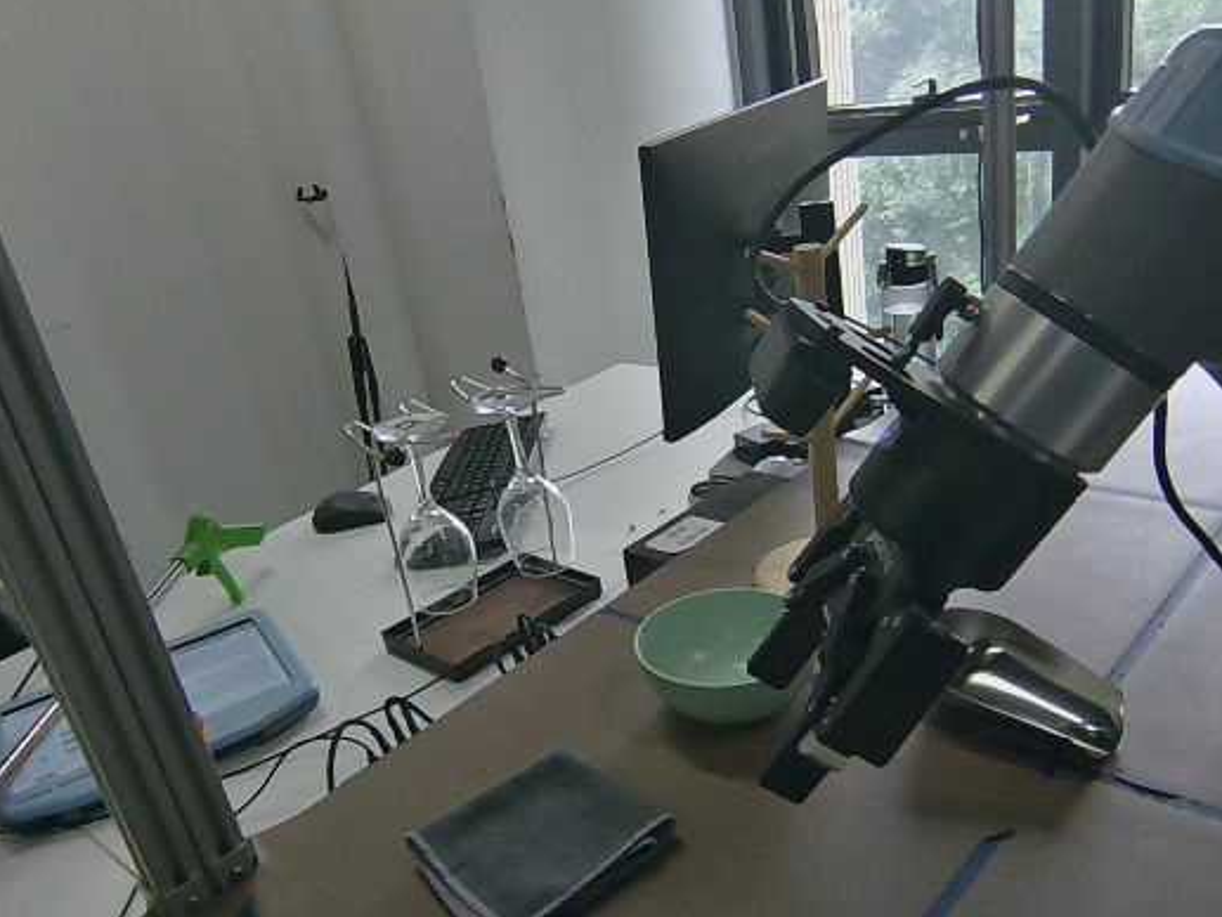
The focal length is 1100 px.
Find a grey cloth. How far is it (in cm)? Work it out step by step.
Location: (544, 842)
Endpoints: (442, 900), (633, 791)
Apparent size = sqrt((633 - 442)^2 + (900 - 791)^2) = 220 px
Real size ≈ 14.0 cm
Depth = focal length * real size / apparent size = 1100 * 14.0 / 220 = 70.0 cm
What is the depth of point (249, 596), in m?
1.34
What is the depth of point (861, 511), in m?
0.45
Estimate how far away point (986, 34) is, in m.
1.35
